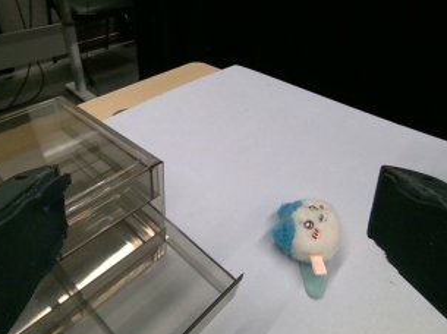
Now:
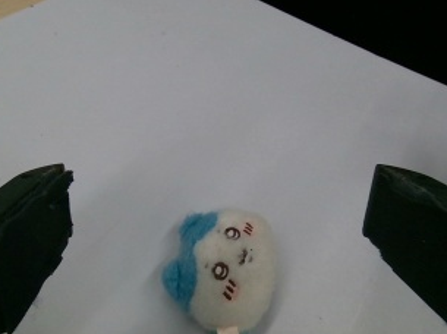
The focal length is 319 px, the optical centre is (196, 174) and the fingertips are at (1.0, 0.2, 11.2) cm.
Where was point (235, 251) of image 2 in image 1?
[316, 215]
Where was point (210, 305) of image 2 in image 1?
[304, 241]
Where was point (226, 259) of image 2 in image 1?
[311, 218]
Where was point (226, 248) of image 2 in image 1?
[311, 213]
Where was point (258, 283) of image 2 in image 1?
[332, 231]
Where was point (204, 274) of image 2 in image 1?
[300, 226]
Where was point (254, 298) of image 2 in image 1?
[330, 238]
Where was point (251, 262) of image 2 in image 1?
[326, 221]
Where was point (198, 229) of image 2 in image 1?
[291, 207]
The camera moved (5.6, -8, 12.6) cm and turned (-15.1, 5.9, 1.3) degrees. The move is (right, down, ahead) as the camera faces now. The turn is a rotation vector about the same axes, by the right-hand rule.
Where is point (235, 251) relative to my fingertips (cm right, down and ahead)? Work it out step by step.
Match in image 1: (316, 215)
Lens distortion: small
With the camera's turn undone = (316, 215) rotated by (15.1, -5.9, -1.3) degrees = (280, 128)
Parallax in y = 128 - 251 = -123 px
Pixels from centre = 128 - 174 = -46 px
Depth = (focal length · move down - pixels from centre · move ahead) / parallax = (319 · (-8) - (-46) · 12.6) / (-123) = (-2552 - (-579.6)) / (-123) = -1972.4 / (-123) = 16.0 cm
Right of the camera = (x - centre x) · depth / focal length = (235 - 196) · 16.0 / 319 = 2.0 cm
Down from the camera = (y - centre y) · depth / focal length = (251 - 174) · 16.0 / 319 = 3.9 cm
From the fingertips = (right, down, depth) - fingertips = (2.0, 3.9, 16.0) - (1.0, 0.2, 11.2) = (1.0, 3.7, 4.8) cm
Would the fingertips close on that exact spot? no
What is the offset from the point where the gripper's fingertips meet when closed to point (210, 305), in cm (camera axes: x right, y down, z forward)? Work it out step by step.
Match in image 1: (304, 241)
Lens distortion: small
With the camera's turn undone = (304, 241) rotated by (15.1, -5.9, -1.3) degrees = (267, 153)
Parallax in y = 153 - 305 = -152 px
Pixels from centre = 153 - 174 = -21 px
Depth = (focal length · move down - pixels from centre · move ahead) / parallax = (319 · (-8) - (-21) · 12.6) / (-152) = (-2552 - (-264.6)) / (-152) = -2287.4 / (-152) = 15.0 cm
Right of the camera = (x - centre x) · depth / focal length = (210 - 196) · 15.0 / 319 = 0.7 cm
Down from the camera = (y - centre y) · depth / focal length = (305 - 174) · 15.0 / 319 = 6.2 cm
From the fingertips = (right, down, depth) - fingertips = (0.7, 6.2, 15.0) - (1.0, 0.2, 11.2) = (-0.3, 6.0, 3.8) cm
Would the fingertips close on that exact spot? no
